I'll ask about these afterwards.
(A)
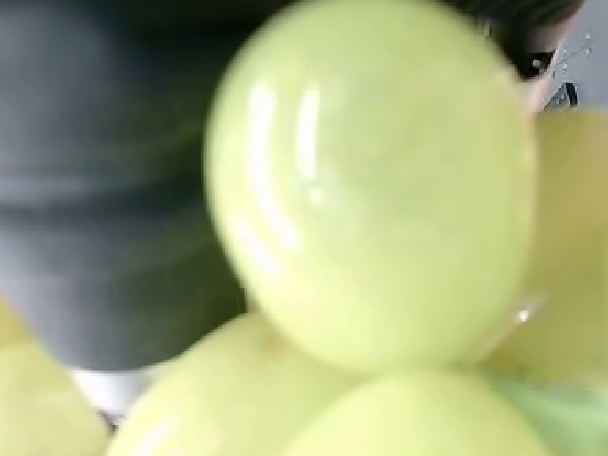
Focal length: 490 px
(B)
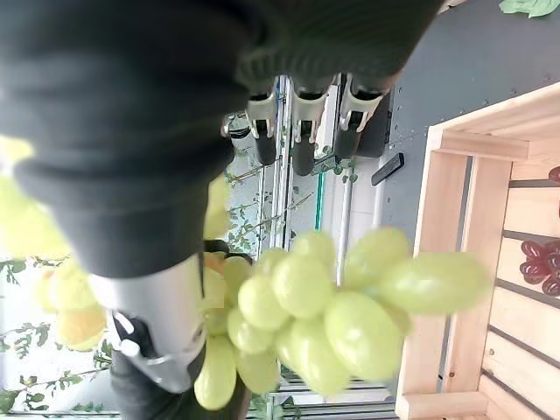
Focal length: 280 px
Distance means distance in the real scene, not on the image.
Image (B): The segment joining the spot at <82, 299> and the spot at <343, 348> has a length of 0.129 metres.
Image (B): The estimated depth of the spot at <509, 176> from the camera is 0.339 metres.
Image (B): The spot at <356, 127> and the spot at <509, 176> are 0.308 metres apart.
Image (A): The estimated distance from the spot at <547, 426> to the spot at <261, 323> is 0.044 metres.
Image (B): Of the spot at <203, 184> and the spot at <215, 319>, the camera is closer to the spot at <203, 184>.
